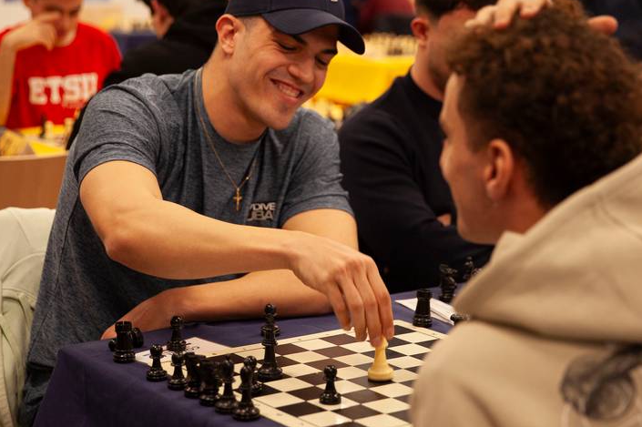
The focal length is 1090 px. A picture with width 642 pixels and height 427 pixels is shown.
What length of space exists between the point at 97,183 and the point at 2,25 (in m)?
8.59

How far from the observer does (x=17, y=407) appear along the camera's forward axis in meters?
2.42

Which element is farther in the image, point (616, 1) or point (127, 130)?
point (616, 1)

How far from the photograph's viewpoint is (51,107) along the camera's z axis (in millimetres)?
5291

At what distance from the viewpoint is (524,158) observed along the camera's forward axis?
1.33 metres

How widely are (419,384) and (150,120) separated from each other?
1.31 m

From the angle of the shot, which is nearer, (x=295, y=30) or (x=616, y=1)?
(x=295, y=30)

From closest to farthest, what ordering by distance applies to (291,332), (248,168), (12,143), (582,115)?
(582,115) < (291,332) < (248,168) < (12,143)

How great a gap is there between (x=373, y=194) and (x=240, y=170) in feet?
2.32

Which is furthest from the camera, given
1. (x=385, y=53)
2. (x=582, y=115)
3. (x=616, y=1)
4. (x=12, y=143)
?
(x=385, y=53)

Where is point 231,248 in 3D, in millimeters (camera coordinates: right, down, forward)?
(-166, 64, 2034)

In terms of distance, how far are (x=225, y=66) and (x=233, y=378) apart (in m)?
0.94

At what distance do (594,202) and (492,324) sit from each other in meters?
0.18

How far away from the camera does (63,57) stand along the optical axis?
5.41 meters

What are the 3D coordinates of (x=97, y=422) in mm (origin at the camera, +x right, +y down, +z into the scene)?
(-387, 363, 1901)

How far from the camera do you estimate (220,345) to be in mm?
2051

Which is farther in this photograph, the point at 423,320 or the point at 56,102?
the point at 56,102

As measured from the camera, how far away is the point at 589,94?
129 centimetres

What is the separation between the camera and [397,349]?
204 centimetres

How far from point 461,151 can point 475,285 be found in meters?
0.21

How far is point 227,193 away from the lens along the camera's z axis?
250 cm

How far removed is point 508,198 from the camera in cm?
137

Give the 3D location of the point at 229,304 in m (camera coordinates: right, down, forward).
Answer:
(-0.19, 0.18, 2.21)
